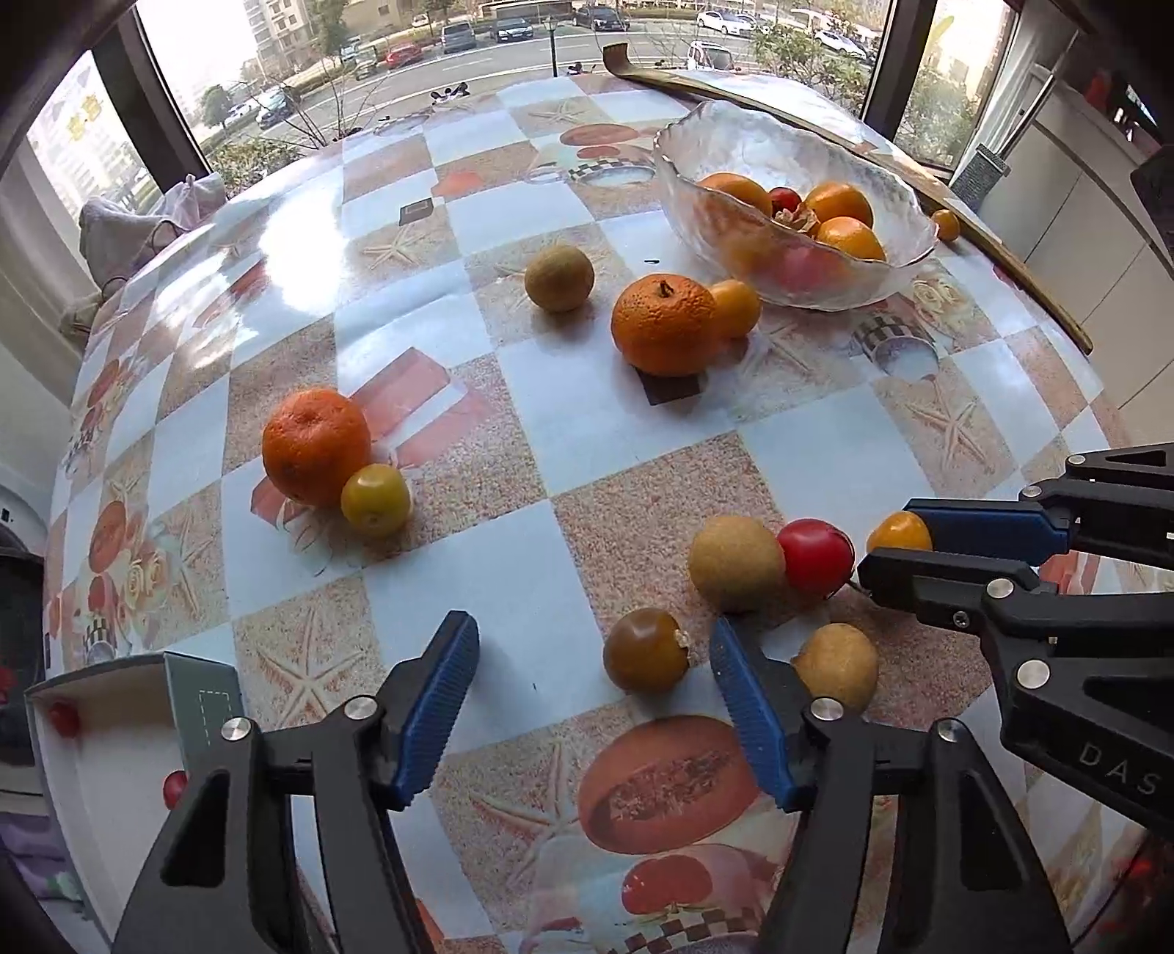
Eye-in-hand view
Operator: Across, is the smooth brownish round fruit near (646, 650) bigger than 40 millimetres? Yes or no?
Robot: No.
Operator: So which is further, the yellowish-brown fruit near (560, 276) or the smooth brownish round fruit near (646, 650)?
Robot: The yellowish-brown fruit.
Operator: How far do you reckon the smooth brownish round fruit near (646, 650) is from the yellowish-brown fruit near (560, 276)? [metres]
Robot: Roughly 0.128 metres.
